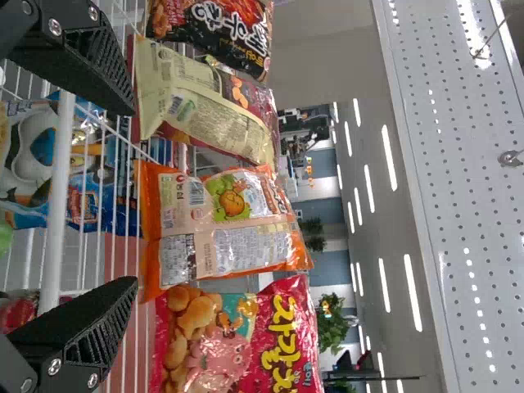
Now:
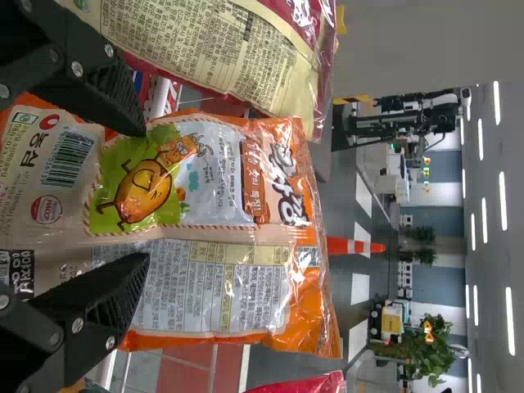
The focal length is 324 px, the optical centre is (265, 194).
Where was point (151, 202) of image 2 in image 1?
[237, 207]
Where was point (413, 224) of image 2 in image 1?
[303, 217]
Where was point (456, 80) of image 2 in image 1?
[326, 99]
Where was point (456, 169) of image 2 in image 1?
[332, 165]
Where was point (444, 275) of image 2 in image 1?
[333, 258]
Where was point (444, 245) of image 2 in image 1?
[330, 232]
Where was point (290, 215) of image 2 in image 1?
[282, 209]
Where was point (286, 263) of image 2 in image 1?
[286, 229]
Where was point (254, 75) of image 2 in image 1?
[251, 145]
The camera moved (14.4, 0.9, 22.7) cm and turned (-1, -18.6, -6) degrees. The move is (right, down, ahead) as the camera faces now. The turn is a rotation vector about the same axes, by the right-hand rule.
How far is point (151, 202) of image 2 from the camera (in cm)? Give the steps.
Same point in image 1: (237, 207)
Lens distortion: small
With the camera's turn undone = (237, 207) rotated by (1, 18.6, 6) degrees = (343, 204)
Disparity in x = 343 - 151 = 192 px
Pixels from centre = 343 - 265 = 78 px
Depth = (focal length * move right - pixels from centre * move ahead) / disparity = (324 * 14.4 - 78 * 22.7) / 192 = (4665.6 - 1770.6) / 192 = 2895 / 192 = 15.1 cm
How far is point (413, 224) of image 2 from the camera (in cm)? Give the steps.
Same point in image 1: (303, 217)
Lens distortion: small
With the camera's turn undone = (303, 217) rotated by (1, 18.6, 6) degrees = (415, 223)
Disparity in x = 415 - 413 = 2 px, too small to triangulate
Estimated depth ≈ 678.5 cm
